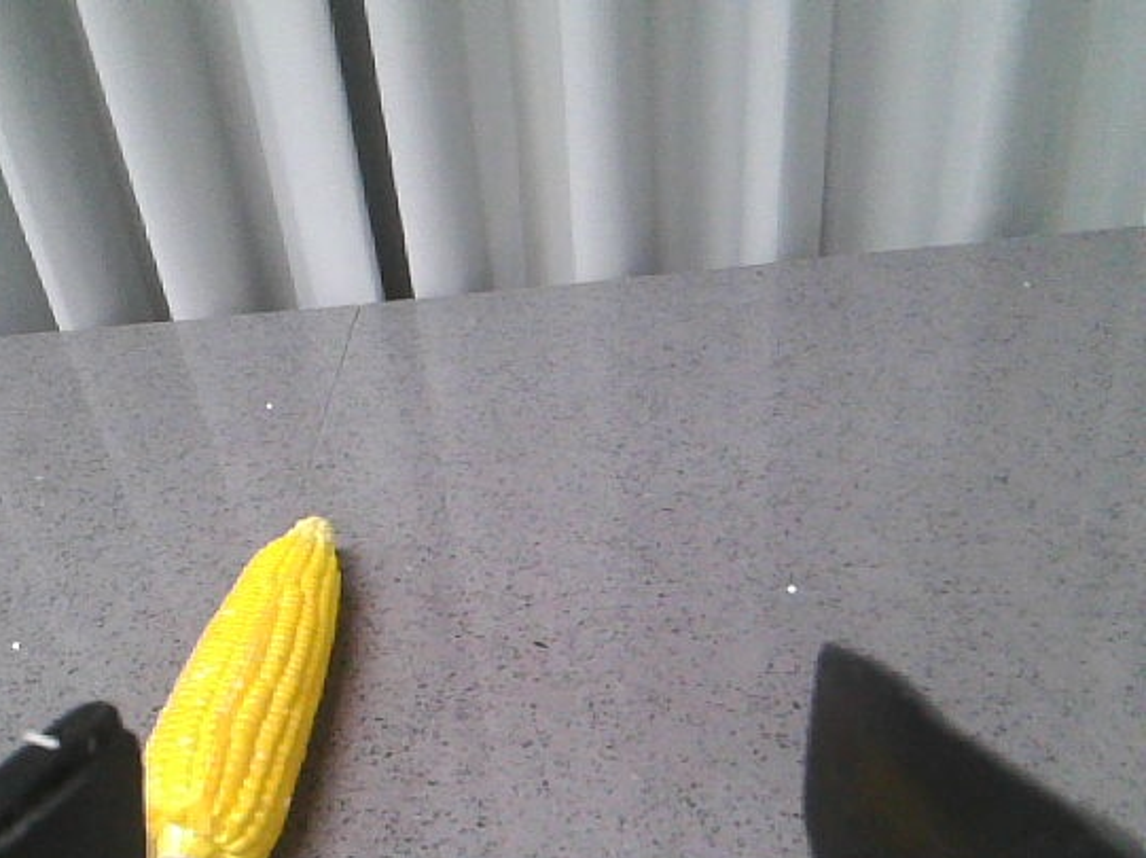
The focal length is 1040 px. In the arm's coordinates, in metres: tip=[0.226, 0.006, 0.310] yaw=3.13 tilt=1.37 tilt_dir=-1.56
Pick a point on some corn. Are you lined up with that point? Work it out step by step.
Corn: at (225, 746)
Going straight down, the gripper lands: below the image
Gap right in the image ≈ -0.104 m
Gap up in the image ≈ 0.157 m
Image right, in the arm's axes = (cos(yaw), sin(yaw)) = (cos(3.13), sin(3.13)) = (-1.000, 0.012)
Image up, in the arm's axes = (-sin(yaw), cos(yaw)) = (-0.012, -1.000)
Move = gap right × image right + gap up × image up = -0.104 × (-1.000, 0.012) + 0.157 × (-0.012, -1.000) = (0.102, -0.158) m
Target = tip + move = (0.226, 0.006) + (0.102, -0.158) = (0.328, -0.152) m
Distance to move = √(0.102² + (-0.158)²) = 0.188 m
Lined up (within 0.02 m)? 0.188 ≥ 0.02, so no
